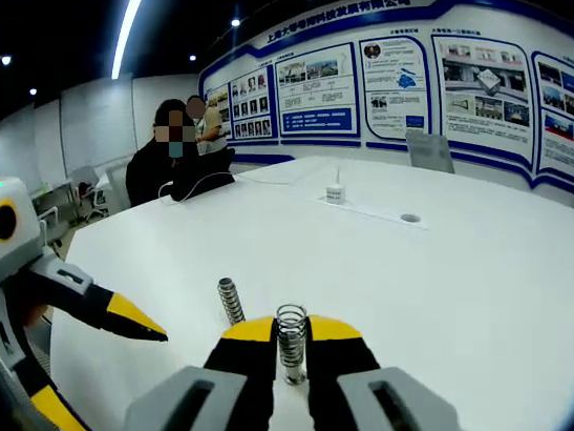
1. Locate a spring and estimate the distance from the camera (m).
(291, 337), 0.11 m
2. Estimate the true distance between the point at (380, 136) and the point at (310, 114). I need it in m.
0.92
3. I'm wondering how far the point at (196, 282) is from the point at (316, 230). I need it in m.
0.21
